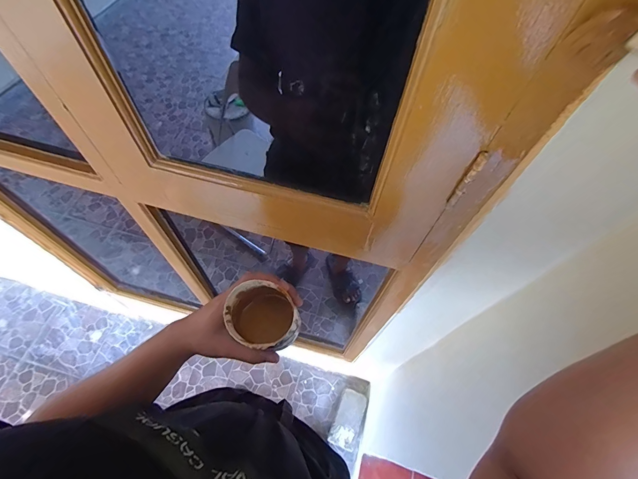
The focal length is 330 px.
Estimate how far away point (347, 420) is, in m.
1.27
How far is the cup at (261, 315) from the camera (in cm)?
33.5
